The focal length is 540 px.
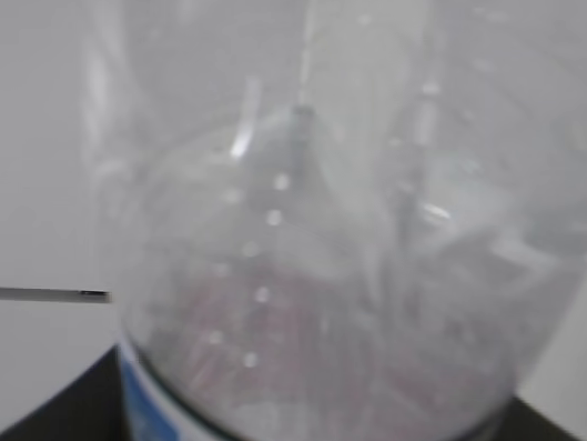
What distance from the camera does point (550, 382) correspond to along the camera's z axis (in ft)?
1.125

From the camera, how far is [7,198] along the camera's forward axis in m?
0.396

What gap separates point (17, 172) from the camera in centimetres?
39.0

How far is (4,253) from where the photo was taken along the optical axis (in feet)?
1.339

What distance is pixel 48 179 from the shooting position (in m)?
0.397

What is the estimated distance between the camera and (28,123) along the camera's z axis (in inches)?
14.88

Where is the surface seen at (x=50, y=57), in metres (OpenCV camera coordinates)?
(-0.164, -0.110, 0.363)

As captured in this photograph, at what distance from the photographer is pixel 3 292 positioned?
41.7cm

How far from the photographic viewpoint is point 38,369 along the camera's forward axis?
1.332ft

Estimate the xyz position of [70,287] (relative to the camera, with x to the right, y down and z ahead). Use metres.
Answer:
(-0.168, 0.050, 0.413)

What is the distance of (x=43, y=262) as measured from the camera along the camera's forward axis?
0.408 meters

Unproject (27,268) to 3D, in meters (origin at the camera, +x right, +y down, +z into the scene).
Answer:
(-0.199, 0.035, 0.409)
